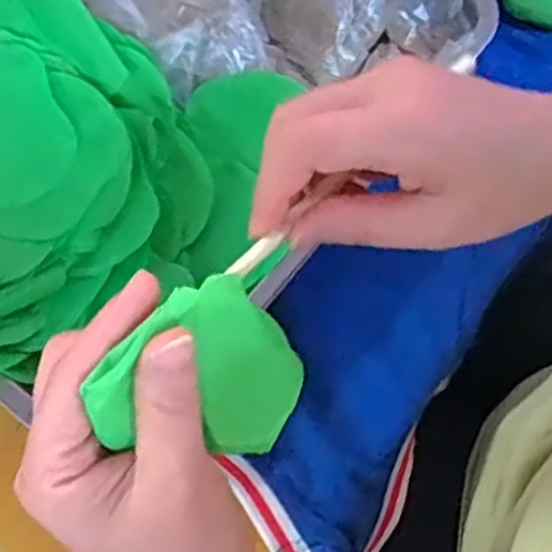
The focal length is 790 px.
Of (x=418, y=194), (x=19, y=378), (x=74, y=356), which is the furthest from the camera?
(x=19, y=378)

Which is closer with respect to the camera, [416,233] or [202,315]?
[202,315]

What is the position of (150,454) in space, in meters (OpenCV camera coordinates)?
(-0.039, 0.055, 0.246)

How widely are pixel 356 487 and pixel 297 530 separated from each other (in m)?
0.04

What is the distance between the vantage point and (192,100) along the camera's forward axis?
0.44m

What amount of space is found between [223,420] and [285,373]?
0.03 metres

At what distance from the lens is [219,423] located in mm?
269

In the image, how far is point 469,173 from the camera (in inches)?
10.92

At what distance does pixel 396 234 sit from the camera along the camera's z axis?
0.952ft

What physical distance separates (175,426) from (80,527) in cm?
4.5

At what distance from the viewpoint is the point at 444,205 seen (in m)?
0.28

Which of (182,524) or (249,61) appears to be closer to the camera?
(182,524)

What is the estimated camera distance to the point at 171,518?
0.820ft

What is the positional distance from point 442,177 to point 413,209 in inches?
0.62

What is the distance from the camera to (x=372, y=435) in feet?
1.38

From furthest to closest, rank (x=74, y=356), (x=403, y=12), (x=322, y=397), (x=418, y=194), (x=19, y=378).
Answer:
1. (x=403, y=12)
2. (x=322, y=397)
3. (x=19, y=378)
4. (x=418, y=194)
5. (x=74, y=356)

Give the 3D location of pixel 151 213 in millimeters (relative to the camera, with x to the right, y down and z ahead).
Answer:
(-65, -33, 407)

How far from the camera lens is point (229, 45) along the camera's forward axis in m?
0.44

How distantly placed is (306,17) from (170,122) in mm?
103

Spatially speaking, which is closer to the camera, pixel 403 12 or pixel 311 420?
pixel 311 420

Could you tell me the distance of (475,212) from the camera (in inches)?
11.39

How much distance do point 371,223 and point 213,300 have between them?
6.7 cm

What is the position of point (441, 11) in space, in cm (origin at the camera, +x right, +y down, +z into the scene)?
(10.0, -16.1, 47.8)
